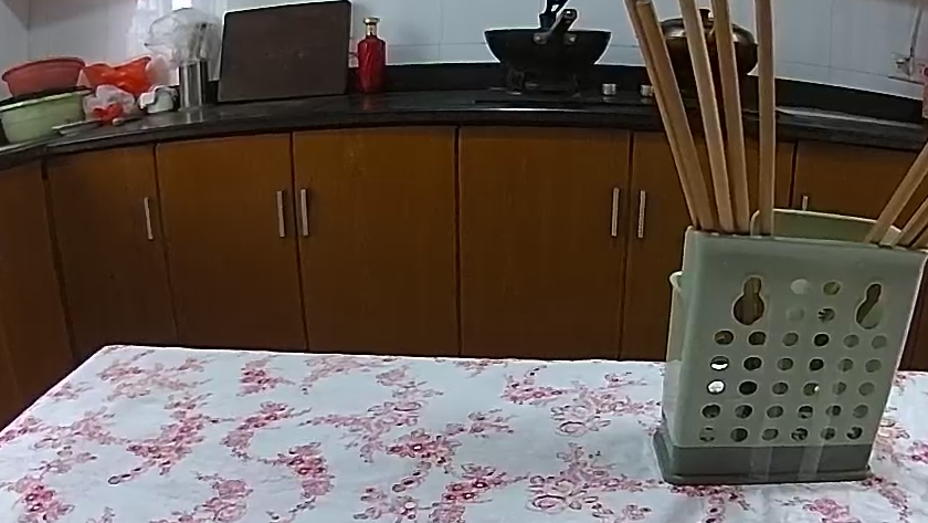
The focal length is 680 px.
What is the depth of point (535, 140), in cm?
140.7
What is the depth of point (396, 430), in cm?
40.4
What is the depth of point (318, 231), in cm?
146.9
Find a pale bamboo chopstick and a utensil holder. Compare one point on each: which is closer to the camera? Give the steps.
Pale bamboo chopstick: pixel (724, 44), depth: about 24.5 cm
Utensil holder: pixel (786, 334), depth: about 33.2 cm
Compare the depths: 24.5 < 33.2
Answer: pale bamboo chopstick
